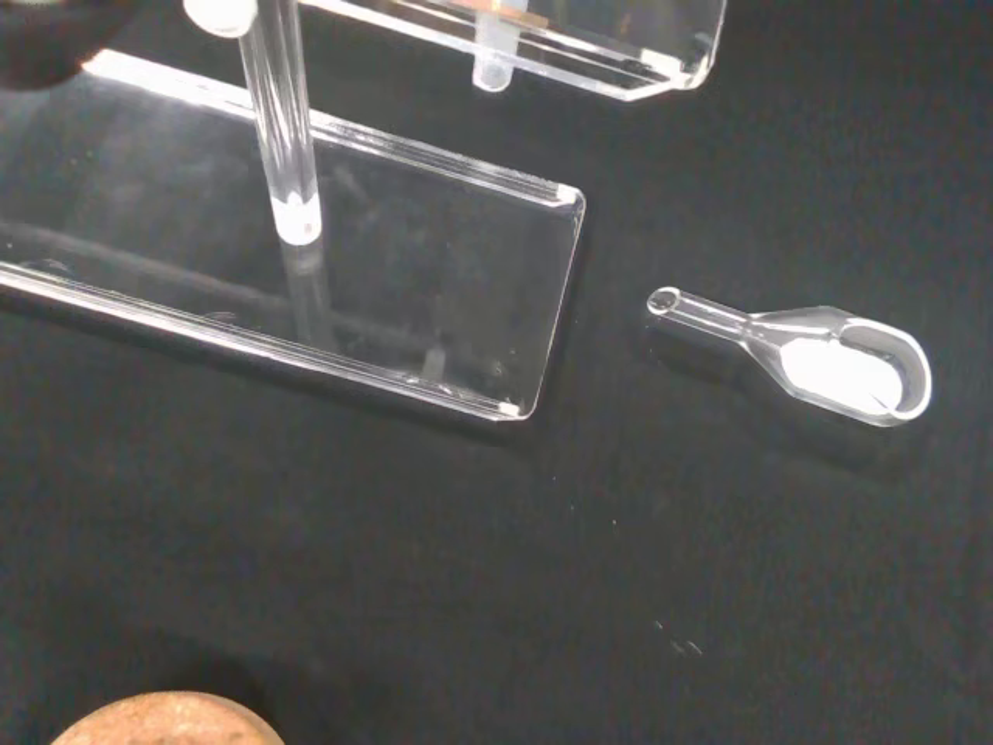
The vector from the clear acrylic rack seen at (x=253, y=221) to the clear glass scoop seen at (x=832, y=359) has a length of 9 inches.
